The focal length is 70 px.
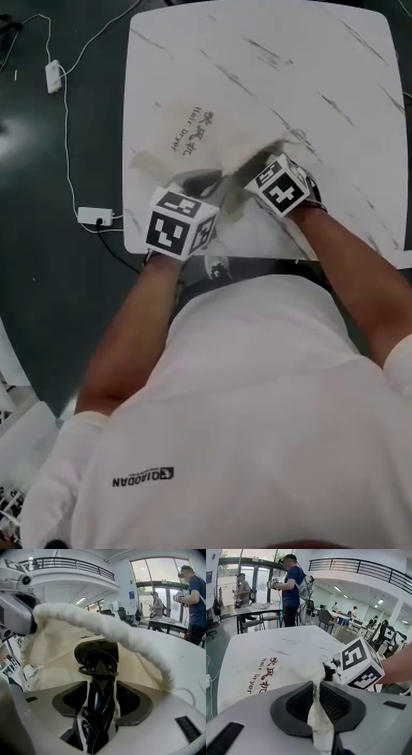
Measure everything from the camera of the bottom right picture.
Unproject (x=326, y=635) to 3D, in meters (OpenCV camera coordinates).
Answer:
(0.148, -0.140, 0.589)

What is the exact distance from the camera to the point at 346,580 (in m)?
2.320

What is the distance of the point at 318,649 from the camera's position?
1.384ft

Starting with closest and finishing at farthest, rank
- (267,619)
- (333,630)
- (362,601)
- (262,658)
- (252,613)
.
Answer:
(262,658) < (252,613) < (267,619) < (333,630) < (362,601)

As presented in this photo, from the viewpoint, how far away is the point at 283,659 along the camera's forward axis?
31.9 centimetres

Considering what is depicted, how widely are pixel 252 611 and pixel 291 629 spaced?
3.318 ft

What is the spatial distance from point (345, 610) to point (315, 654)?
19.299ft

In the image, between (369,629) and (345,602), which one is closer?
(369,629)

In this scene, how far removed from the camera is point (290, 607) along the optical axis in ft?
3.190

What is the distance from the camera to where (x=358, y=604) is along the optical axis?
407.3cm

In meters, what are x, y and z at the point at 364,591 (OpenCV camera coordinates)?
(3.091, -3.390, 2.680)

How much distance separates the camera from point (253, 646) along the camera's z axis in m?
0.349

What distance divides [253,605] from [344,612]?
5.571 meters

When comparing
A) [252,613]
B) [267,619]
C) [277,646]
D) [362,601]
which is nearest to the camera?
[277,646]

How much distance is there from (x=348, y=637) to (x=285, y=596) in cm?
283.7

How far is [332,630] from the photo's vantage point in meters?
2.638

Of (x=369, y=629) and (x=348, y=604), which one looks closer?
(x=369, y=629)

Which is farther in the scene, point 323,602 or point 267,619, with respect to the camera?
point 323,602

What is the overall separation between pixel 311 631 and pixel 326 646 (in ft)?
0.693

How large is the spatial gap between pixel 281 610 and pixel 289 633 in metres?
1.167

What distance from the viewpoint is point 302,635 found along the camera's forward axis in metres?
0.518

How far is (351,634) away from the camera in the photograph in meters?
3.178

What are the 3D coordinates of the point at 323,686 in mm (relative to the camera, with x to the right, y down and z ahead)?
(20, 50, 99)
